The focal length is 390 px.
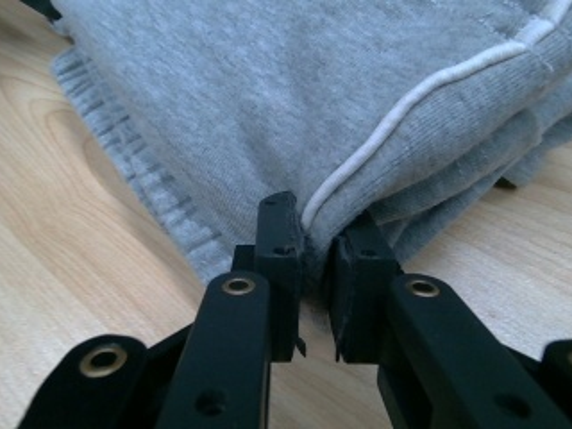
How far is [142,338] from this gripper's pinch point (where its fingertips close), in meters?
0.061

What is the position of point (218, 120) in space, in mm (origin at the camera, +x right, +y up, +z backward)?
(-19, 27, -111)

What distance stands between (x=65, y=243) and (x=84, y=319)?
3.2cm

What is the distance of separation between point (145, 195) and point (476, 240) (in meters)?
0.113

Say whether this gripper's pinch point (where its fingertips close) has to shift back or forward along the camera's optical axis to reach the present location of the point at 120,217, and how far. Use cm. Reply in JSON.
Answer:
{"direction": "forward", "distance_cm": 3.1}

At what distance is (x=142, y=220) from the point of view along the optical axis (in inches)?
5.57

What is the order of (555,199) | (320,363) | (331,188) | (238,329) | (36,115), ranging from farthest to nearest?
(36,115)
(555,199)
(320,363)
(331,188)
(238,329)

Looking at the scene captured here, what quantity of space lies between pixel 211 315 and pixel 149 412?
0.016 meters

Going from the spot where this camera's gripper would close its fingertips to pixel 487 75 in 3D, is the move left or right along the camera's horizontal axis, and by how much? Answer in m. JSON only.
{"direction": "right", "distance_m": 0.033}

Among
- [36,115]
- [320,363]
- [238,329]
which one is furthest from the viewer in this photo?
[36,115]

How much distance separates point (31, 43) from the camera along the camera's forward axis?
0.672 feet

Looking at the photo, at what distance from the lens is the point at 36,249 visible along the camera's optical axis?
140 mm

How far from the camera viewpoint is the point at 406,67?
0.084 metres

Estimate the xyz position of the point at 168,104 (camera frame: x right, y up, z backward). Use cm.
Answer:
(-3.4, 3.2, -11.3)

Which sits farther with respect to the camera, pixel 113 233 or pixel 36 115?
pixel 36 115

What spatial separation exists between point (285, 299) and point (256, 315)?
1.5cm

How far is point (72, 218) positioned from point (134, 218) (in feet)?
0.083

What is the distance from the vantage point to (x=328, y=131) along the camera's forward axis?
0.290 feet

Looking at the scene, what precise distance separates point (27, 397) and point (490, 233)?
0.153 metres

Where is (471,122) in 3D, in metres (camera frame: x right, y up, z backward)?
(0.036, 0.018, -0.077)

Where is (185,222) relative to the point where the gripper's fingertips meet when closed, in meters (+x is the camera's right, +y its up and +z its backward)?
(-0.036, 0.004, -0.001)

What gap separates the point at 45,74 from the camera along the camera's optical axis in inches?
7.49

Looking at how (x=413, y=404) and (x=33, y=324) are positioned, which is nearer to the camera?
(x=413, y=404)

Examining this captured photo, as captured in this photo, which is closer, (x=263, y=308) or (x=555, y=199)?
(x=263, y=308)

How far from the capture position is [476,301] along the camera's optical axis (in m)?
0.117

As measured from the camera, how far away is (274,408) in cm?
10.7

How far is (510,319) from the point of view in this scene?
114 mm
